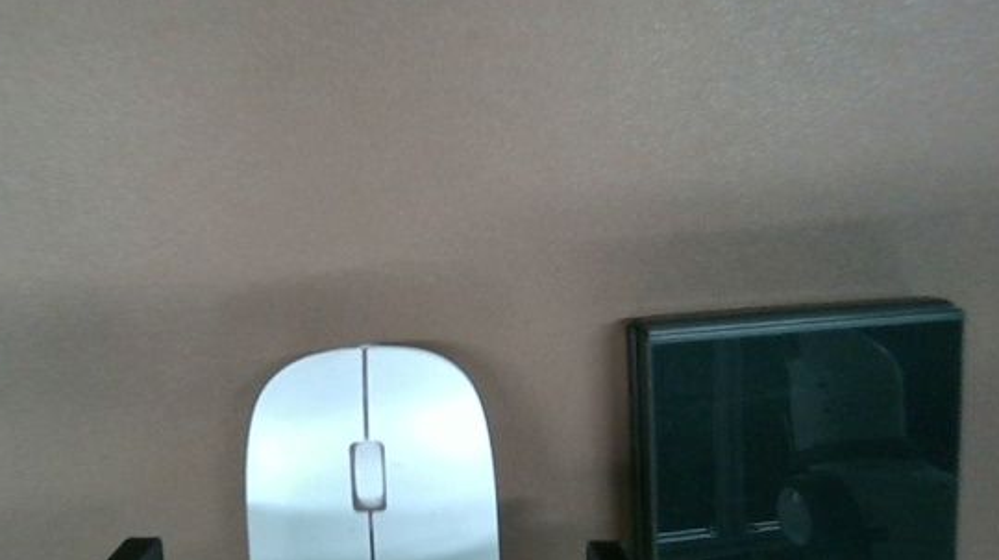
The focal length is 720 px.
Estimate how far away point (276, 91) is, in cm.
16.8
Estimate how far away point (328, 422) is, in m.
0.160
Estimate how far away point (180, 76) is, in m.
0.167
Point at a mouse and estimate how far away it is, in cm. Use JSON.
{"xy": [370, 474], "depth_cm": 15.9}
